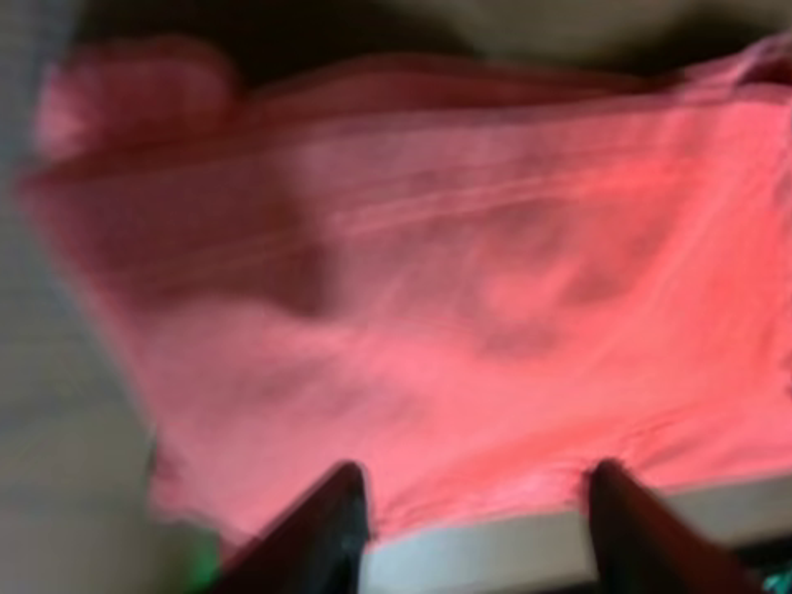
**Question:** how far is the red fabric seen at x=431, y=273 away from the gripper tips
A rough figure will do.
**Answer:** 0.06 meters

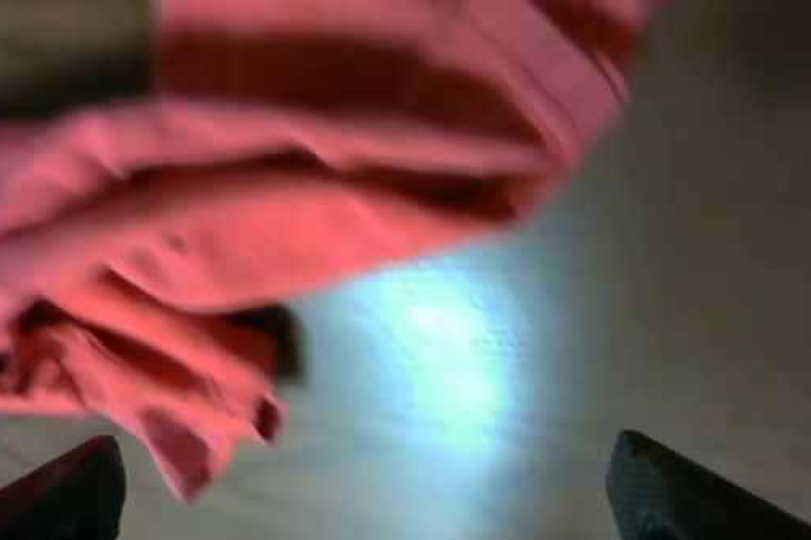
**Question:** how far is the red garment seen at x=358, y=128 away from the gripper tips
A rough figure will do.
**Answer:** 0.11 meters

